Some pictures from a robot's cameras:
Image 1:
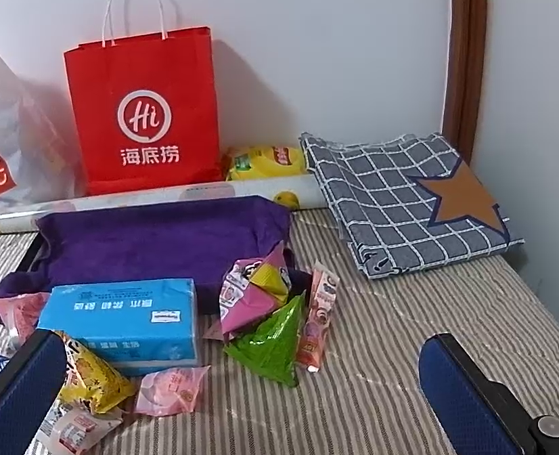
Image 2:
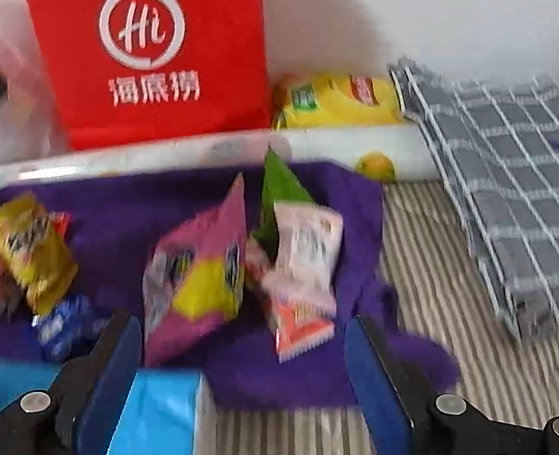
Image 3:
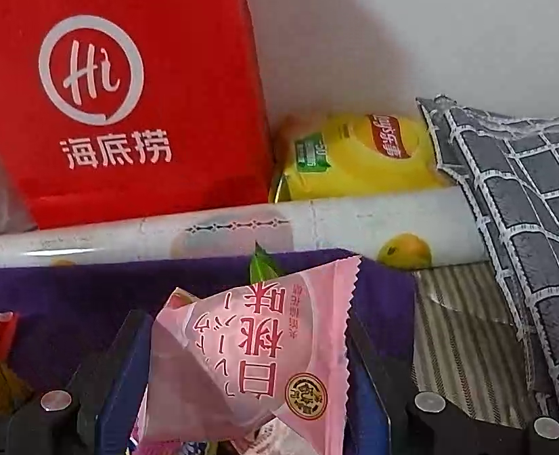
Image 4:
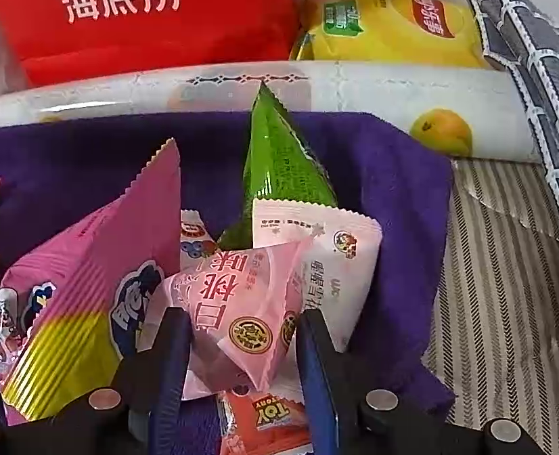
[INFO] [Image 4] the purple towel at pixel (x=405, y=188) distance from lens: 18.9 cm
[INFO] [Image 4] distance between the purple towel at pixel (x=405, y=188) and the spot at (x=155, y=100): 14.9 cm
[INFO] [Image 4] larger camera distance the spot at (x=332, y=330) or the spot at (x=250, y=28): the spot at (x=250, y=28)
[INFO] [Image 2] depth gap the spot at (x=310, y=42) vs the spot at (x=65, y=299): 19.1 cm
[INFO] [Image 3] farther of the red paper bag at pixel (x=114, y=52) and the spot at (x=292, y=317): the red paper bag at pixel (x=114, y=52)
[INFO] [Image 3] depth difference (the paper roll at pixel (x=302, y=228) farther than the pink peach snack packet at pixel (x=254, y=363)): 17.3 cm
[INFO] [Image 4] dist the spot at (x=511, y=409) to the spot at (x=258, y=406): 10.9 cm
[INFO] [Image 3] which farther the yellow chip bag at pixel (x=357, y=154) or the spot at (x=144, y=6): the yellow chip bag at pixel (x=357, y=154)
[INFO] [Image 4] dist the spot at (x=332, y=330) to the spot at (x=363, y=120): 11.8 cm
